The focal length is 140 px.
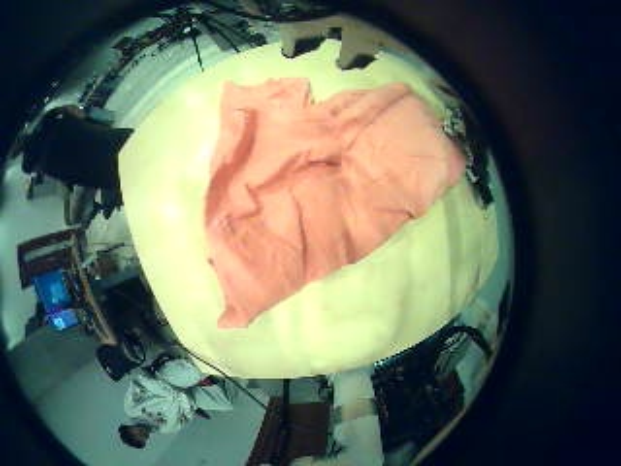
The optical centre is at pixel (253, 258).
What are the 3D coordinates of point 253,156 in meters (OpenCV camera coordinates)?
(-0.001, -0.128, 0.159)

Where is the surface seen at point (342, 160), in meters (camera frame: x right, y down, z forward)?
(0.117, -0.131, 0.150)

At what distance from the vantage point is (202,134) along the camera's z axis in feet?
0.669

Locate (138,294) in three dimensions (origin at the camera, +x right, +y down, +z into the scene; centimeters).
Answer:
(-152.6, 47.5, 157.7)

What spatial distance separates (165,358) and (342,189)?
5.274 ft

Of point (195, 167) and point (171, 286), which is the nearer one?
point (195, 167)

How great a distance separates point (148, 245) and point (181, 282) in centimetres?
13.0

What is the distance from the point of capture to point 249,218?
175 millimetres

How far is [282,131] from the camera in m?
0.137

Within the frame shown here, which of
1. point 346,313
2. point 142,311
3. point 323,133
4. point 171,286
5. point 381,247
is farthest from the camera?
point 142,311

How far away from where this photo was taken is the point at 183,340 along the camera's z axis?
361 millimetres

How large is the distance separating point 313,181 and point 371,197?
3.01 inches

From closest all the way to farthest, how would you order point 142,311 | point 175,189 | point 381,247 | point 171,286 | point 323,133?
point 323,133 → point 381,247 → point 175,189 → point 171,286 → point 142,311

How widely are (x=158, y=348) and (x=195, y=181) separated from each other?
92.10 inches

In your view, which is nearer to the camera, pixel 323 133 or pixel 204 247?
pixel 323 133

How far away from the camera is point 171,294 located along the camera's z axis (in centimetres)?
32.0

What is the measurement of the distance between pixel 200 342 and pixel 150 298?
172.8cm

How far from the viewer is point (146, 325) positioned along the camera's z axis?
5.302 feet

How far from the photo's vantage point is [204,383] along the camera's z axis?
853 millimetres

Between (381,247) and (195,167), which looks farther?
(195,167)

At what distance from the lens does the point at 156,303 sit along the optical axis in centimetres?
155.7

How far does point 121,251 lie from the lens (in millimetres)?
1542

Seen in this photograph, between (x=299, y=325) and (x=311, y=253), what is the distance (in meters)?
0.141
